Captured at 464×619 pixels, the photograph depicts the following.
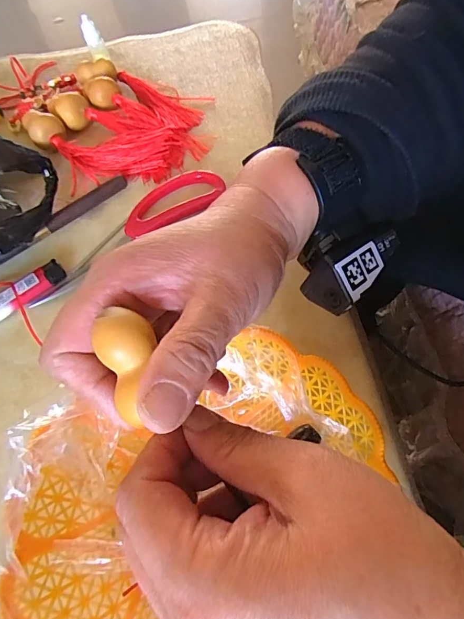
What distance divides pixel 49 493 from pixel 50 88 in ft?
1.389

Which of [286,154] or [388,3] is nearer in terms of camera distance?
[286,154]

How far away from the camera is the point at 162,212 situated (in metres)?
0.375

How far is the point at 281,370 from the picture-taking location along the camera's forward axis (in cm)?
26.5

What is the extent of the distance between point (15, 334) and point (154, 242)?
0.225 metres

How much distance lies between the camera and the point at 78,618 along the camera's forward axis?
0.734 ft

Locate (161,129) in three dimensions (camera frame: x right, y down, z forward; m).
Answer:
(-0.069, -0.181, 0.425)

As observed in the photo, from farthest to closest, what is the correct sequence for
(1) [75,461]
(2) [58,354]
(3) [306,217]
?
(1) [75,461]
(3) [306,217]
(2) [58,354]

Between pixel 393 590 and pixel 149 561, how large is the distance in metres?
0.070

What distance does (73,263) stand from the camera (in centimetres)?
37.8

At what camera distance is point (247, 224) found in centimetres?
19.1

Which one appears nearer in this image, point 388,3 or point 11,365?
point 11,365

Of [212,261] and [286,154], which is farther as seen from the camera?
[286,154]

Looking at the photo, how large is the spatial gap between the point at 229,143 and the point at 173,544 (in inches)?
14.93

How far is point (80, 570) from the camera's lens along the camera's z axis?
0.785ft

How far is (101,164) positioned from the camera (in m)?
0.415

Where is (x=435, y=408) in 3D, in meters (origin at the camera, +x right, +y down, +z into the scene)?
(0.266, 0.128, 0.509)

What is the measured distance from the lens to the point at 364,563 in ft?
0.359

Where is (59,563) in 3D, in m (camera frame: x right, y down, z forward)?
(-0.095, 0.142, 0.236)

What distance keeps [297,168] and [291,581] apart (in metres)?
0.178

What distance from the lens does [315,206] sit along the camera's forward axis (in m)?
0.211

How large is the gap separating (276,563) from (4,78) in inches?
24.58

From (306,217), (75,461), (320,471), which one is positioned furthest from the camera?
(75,461)
